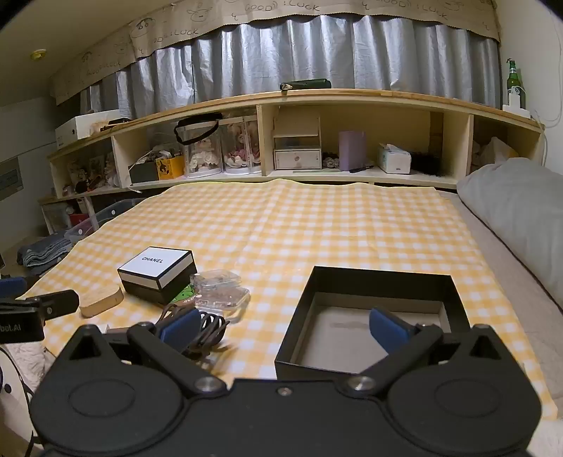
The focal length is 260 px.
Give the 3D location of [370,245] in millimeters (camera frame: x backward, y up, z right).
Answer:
(-511, -4, 168)

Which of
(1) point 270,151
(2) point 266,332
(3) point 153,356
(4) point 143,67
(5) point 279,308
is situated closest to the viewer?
(3) point 153,356

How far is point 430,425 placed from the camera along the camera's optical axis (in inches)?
1.47

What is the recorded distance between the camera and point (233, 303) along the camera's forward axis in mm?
377

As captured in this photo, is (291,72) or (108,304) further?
(291,72)

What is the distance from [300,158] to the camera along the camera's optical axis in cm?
90.0

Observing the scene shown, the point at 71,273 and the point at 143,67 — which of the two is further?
the point at 143,67

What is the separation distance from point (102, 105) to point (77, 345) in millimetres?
1732

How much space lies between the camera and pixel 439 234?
522mm

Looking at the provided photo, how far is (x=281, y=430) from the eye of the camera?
0.138 ft

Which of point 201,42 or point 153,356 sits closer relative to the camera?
point 153,356

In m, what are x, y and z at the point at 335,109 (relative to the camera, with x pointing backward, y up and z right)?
(-0.904, 0.521, 0.184)

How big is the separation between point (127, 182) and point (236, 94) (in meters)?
0.637

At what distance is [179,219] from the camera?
2.184 ft

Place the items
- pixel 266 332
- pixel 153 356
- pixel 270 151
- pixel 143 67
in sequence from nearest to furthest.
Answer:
pixel 153 356 → pixel 266 332 → pixel 270 151 → pixel 143 67

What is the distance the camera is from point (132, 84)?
41.62 inches

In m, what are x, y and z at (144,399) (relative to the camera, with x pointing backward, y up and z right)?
(-0.045, -0.035, -0.032)

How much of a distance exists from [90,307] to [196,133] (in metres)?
0.770

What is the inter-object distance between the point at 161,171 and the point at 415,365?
1.136m

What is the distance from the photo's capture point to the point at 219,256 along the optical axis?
0.521 m

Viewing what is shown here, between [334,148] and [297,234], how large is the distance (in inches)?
21.59

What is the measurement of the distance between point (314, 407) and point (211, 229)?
60.1 centimetres

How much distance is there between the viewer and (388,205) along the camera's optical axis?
655 millimetres
